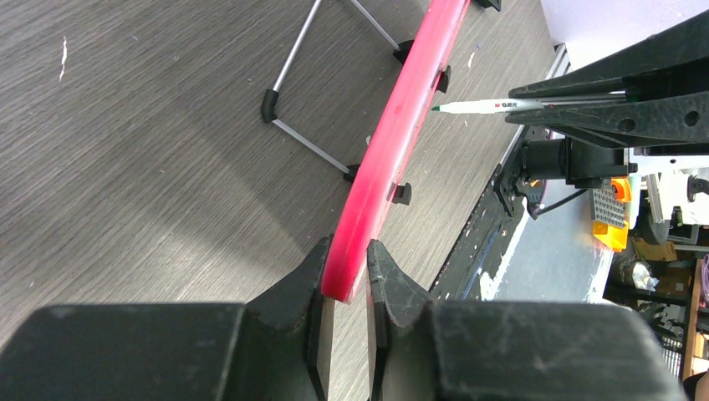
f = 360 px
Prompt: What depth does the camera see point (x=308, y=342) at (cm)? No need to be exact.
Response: 7 cm

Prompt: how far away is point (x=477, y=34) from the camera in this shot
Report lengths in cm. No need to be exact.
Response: 50 cm

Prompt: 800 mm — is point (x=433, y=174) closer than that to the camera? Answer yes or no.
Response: yes

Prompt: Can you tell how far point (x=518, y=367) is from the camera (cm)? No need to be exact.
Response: 3 cm

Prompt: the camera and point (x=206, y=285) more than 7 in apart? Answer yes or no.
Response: yes

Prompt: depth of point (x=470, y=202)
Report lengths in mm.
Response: 492 mm

